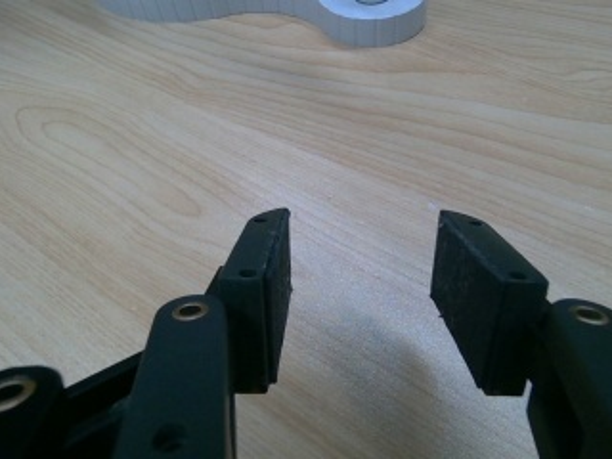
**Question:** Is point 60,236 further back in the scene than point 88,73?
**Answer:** No

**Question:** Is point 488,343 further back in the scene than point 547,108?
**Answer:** No

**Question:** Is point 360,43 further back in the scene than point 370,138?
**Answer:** Yes

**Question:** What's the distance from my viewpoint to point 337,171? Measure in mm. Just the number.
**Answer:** 165

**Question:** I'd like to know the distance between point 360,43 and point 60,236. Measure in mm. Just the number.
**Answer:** 165

